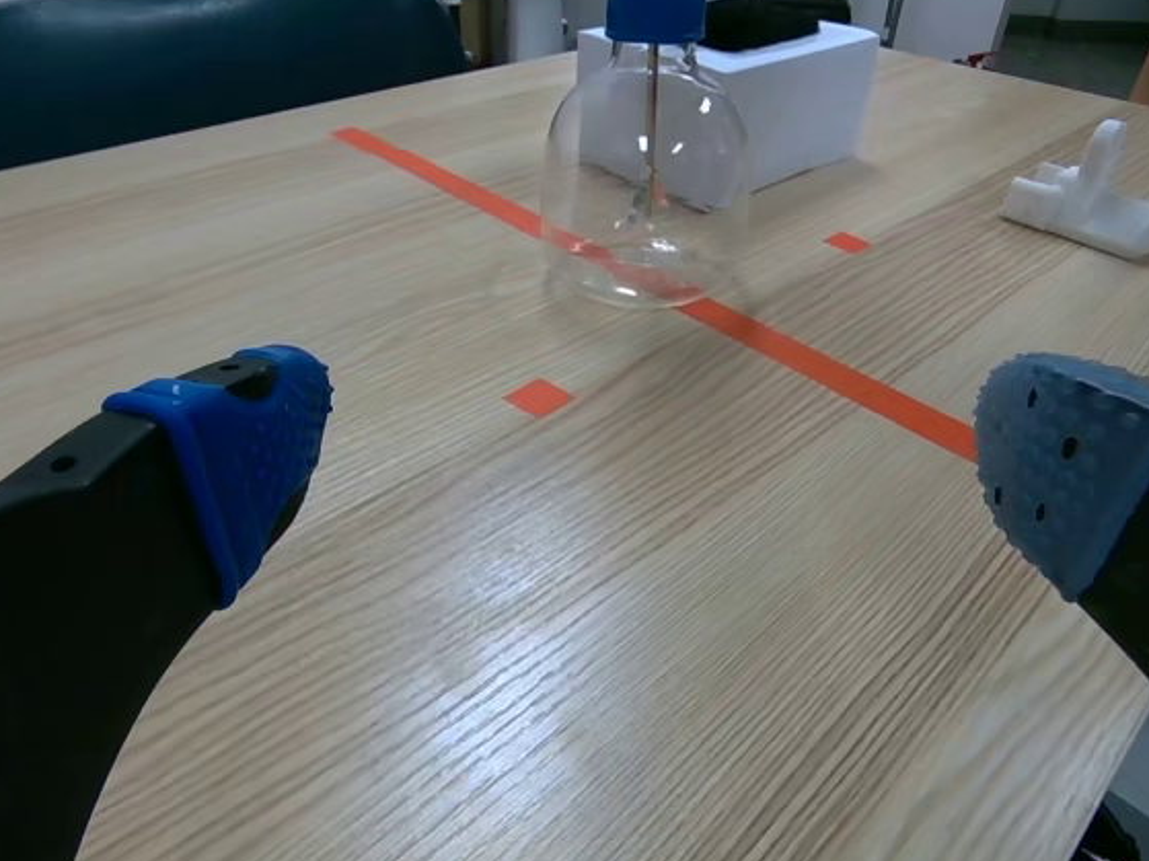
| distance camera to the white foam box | 19 inches |
